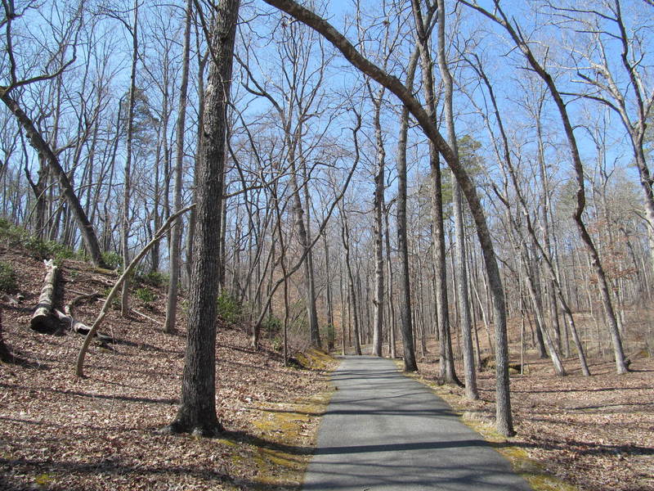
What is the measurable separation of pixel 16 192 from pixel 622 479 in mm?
43095

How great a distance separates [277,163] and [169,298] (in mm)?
5164

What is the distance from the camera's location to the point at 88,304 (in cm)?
1184

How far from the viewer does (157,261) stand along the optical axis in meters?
26.6

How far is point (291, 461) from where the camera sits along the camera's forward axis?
4.95 m

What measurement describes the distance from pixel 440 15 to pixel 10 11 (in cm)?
1013

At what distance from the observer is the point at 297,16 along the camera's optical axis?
16.5 feet

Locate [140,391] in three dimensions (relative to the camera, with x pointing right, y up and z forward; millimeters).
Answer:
(-3292, -2572, 7250)

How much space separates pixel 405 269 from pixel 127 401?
9.81 metres

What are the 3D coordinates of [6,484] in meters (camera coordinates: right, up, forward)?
(-2.64, -1.97, 3.40)

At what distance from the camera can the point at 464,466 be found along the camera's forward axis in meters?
4.63

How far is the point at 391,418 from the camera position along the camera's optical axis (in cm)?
686

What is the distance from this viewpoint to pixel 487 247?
6242 mm

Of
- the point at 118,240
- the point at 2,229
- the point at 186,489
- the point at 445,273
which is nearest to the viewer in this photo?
the point at 186,489

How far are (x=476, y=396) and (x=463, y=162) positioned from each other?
16.0m

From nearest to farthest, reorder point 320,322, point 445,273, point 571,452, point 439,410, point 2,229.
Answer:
point 571,452 < point 439,410 < point 445,273 < point 2,229 < point 320,322

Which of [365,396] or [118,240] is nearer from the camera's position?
[365,396]

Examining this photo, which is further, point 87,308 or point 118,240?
point 118,240

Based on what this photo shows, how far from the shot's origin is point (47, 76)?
33.0 ft

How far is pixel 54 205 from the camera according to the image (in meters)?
27.5

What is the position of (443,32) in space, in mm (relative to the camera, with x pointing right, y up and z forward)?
(2633, 4813, 9297)

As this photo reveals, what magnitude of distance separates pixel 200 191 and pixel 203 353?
2.20 meters
